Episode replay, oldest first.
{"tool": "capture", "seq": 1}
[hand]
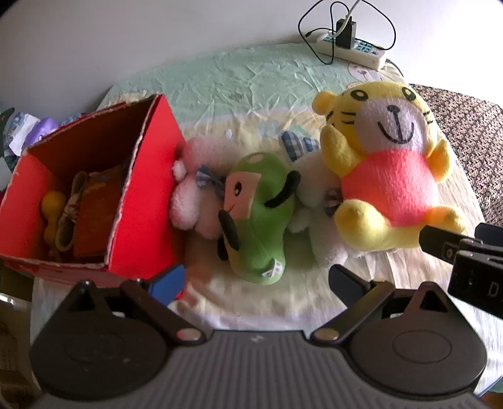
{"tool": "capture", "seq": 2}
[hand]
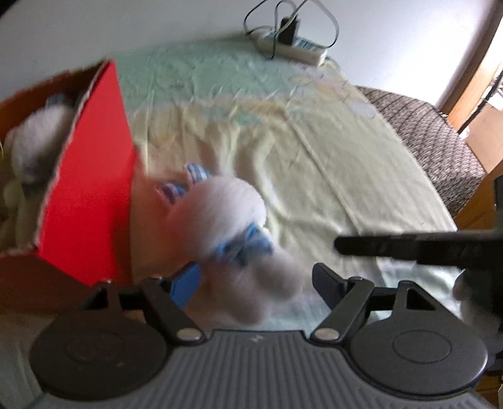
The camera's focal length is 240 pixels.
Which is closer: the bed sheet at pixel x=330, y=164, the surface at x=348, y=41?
the bed sheet at pixel x=330, y=164

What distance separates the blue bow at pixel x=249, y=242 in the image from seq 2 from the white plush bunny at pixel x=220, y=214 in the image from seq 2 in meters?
0.026 m

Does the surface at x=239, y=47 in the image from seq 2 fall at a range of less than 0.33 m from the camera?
no

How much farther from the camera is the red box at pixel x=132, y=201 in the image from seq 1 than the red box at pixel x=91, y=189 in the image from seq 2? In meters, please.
0.037 m

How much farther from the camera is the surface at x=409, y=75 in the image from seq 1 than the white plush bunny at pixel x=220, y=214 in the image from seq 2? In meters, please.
0.390 m

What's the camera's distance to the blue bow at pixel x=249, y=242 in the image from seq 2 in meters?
0.152 m

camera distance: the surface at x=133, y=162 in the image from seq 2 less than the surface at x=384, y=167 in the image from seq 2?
yes

